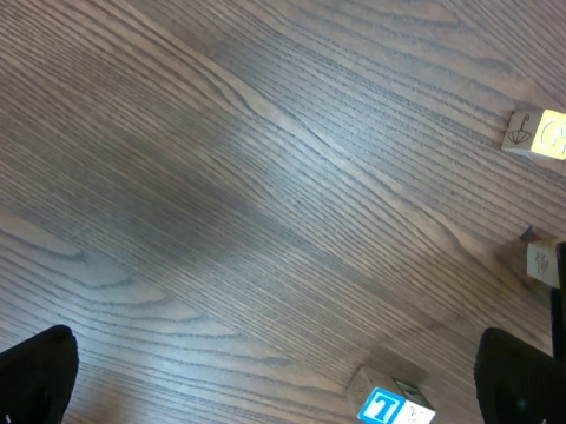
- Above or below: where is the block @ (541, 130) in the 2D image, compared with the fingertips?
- Above.
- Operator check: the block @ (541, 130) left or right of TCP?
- Right.
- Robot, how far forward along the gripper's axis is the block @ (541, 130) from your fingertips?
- Approximately 19.5 centimetres.
